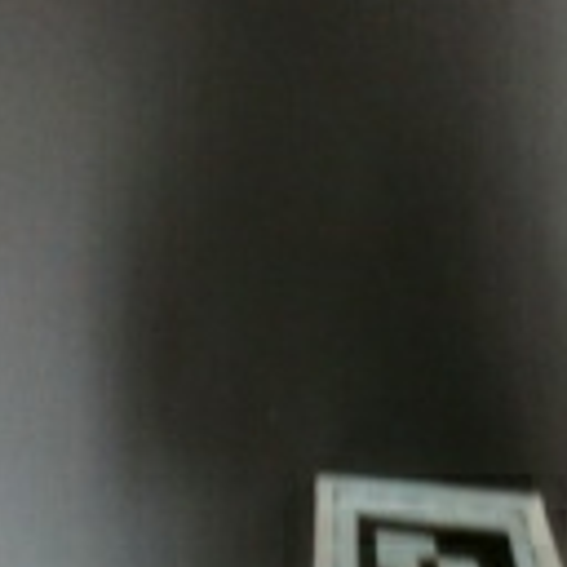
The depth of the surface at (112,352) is 0.091 meters.
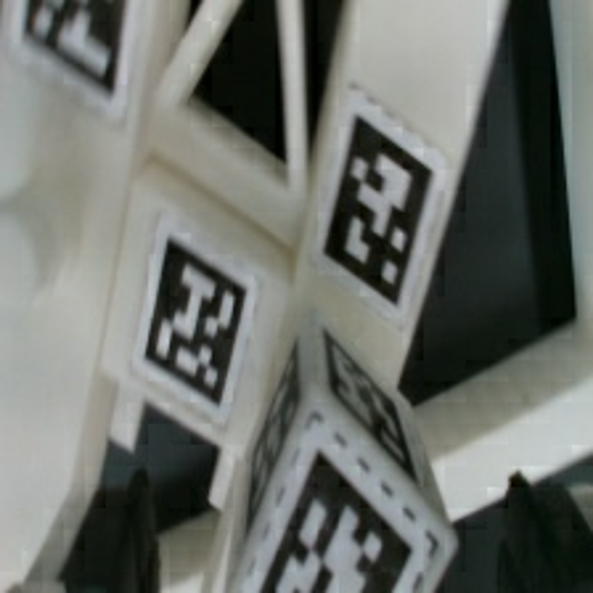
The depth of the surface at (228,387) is 0.107 meters.
